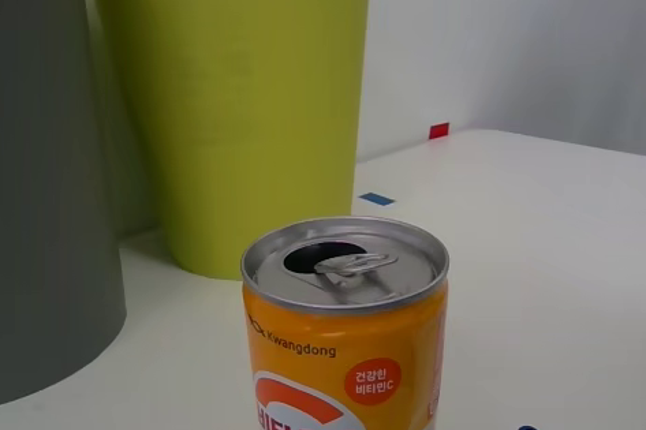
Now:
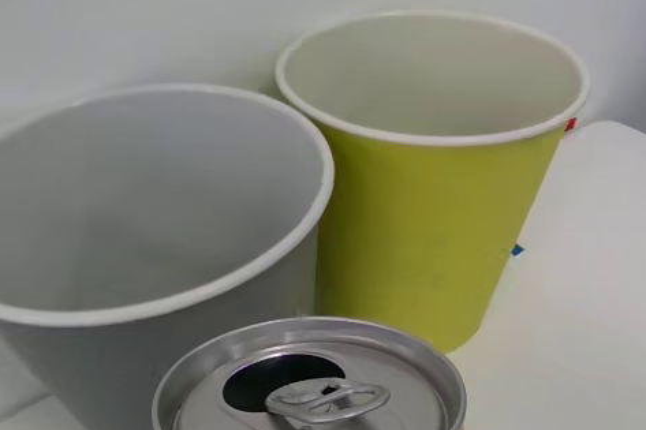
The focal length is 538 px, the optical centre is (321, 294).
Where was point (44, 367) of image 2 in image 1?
out of view
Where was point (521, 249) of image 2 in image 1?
[390, 201]
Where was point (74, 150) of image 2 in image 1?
out of view
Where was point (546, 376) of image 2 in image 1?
hidden
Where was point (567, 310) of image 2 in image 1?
[439, 233]
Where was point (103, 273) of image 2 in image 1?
out of view
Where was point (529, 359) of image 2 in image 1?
hidden
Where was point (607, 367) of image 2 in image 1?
[481, 266]
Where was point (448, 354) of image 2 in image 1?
hidden
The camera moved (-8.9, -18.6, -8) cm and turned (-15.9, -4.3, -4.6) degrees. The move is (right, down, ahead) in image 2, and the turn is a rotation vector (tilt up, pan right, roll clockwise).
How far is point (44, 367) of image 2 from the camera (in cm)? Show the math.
Same point in image 1: out of view, so can't triangulate
Depth ≈ 26.0 cm
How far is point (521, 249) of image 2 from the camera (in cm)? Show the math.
Same point in image 1: (390, 201)
Lens distortion: small
Without the rotation = (390, 201) rotated by (15.9, 4.3, 4.6) degrees = (455, 41)
Parallax in y = 41 - 249 = -208 px
Pixels from centre = 41 - 294 = -253 px
Depth = (focal length · move down - pixels from centre · move ahead) / parallax = (538 · (-18.6) - (-253) · (-8)) / (-208) = (-10006.8 - 2024) / (-208) = -12030.8 / (-208) = 57.8 cm
